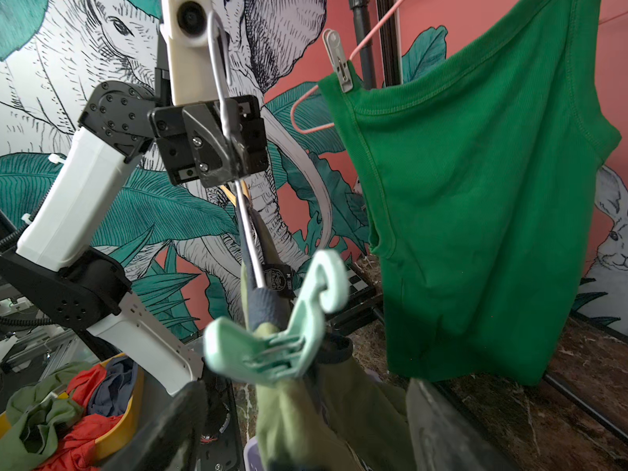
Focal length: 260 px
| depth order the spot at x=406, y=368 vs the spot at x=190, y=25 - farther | the spot at x=406, y=368 |
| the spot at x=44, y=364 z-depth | 34 inches |
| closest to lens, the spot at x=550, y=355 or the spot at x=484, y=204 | the spot at x=484, y=204 |
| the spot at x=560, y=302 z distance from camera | 15 inches |
